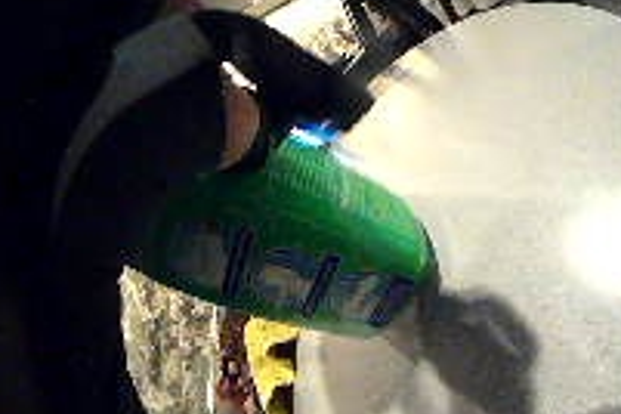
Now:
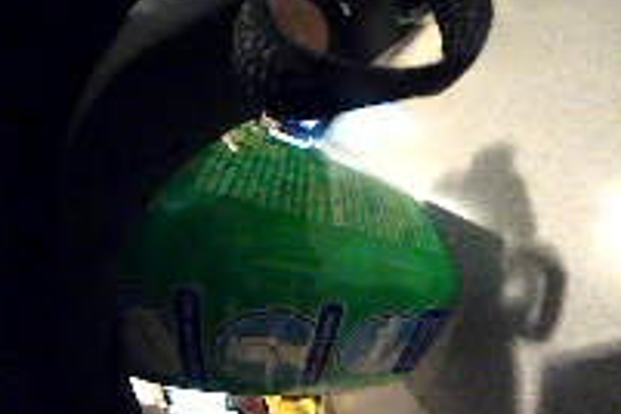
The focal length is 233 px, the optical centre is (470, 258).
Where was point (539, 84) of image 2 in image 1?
[409, 130]
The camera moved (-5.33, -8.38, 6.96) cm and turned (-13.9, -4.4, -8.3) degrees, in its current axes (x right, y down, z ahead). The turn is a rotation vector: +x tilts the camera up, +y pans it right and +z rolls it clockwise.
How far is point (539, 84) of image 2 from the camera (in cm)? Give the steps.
Same point in image 1: (409, 130)
Lens distortion: too large to triangulate
Depth ≈ 9.0 cm
